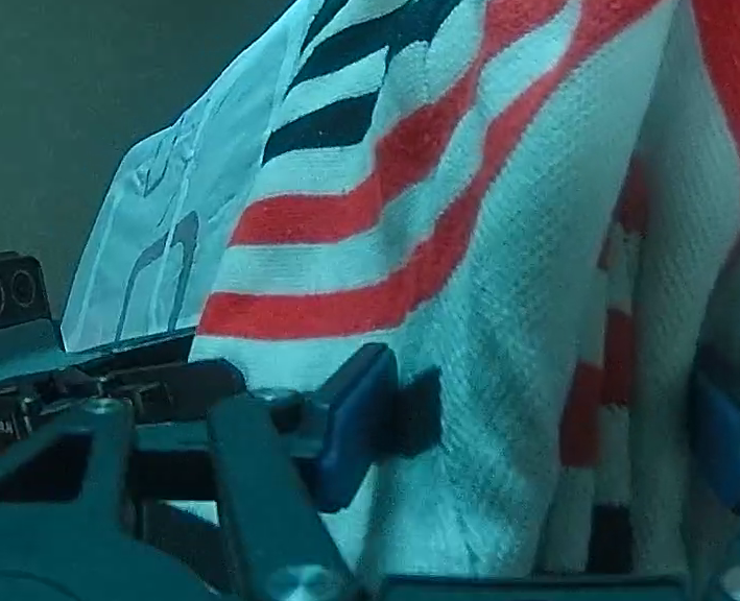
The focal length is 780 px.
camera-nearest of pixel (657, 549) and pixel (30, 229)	Pixel (657, 549)
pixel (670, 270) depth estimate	120 mm
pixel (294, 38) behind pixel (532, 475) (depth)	392 mm
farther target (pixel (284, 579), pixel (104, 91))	Pixel (104, 91)
